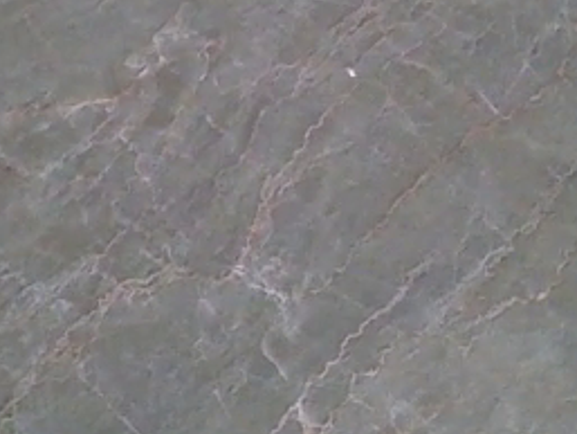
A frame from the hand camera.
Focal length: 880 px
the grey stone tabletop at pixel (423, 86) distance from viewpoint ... 28.0 centimetres.
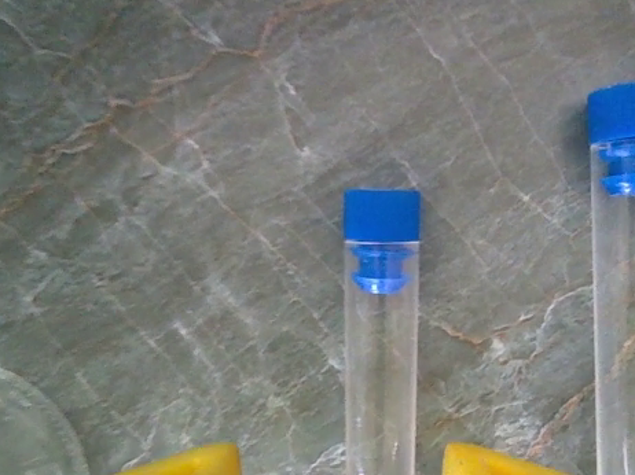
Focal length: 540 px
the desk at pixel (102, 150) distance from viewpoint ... 12.2 centimetres.
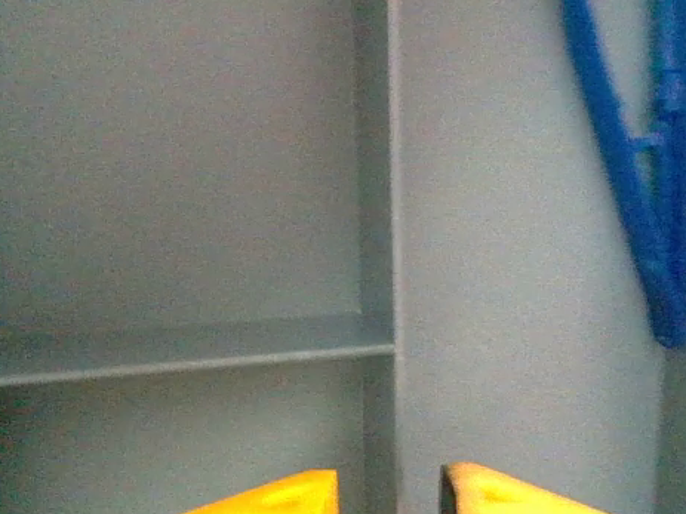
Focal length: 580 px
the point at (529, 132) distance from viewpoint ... 12.3 centimetres.
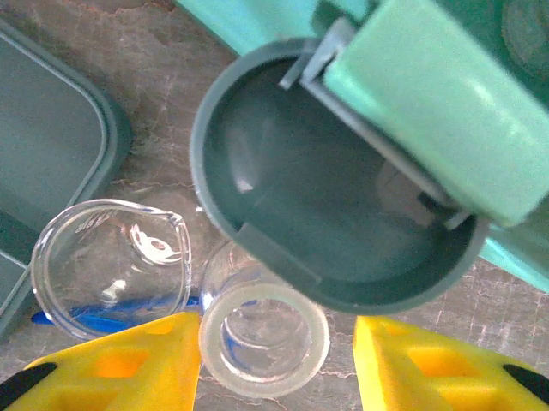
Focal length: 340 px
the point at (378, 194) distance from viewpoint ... 5.8 centimetres.
